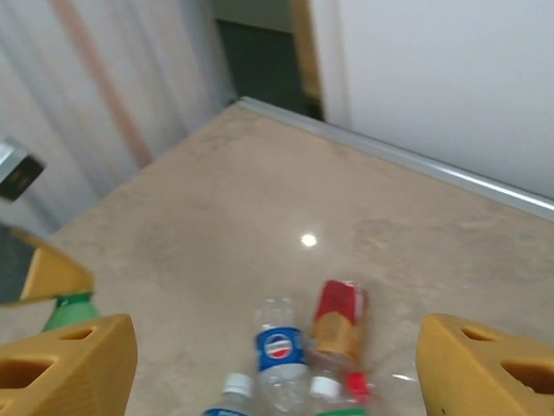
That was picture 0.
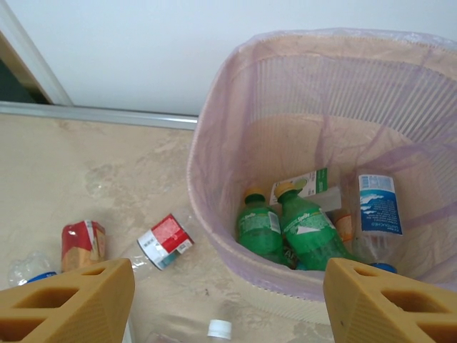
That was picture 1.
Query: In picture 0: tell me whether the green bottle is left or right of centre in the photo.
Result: left
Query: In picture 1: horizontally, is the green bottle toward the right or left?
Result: right
